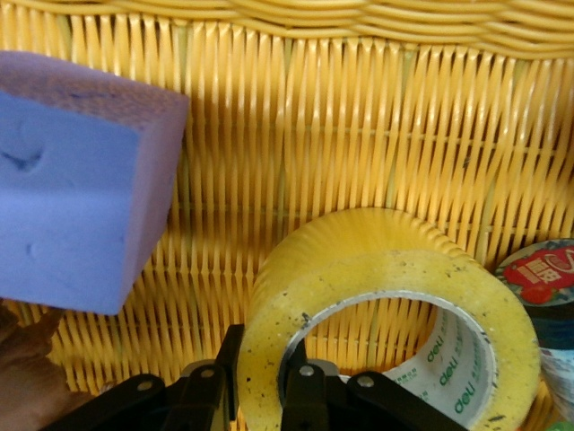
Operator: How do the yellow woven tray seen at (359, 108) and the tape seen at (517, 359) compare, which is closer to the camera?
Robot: tape
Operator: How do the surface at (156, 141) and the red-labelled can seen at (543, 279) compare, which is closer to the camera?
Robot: surface at (156, 141)
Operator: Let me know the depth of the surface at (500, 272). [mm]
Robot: 156
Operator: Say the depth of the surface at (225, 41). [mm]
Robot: 131
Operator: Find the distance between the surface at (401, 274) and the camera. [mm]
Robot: 106
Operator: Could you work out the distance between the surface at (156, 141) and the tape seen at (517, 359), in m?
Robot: 0.135
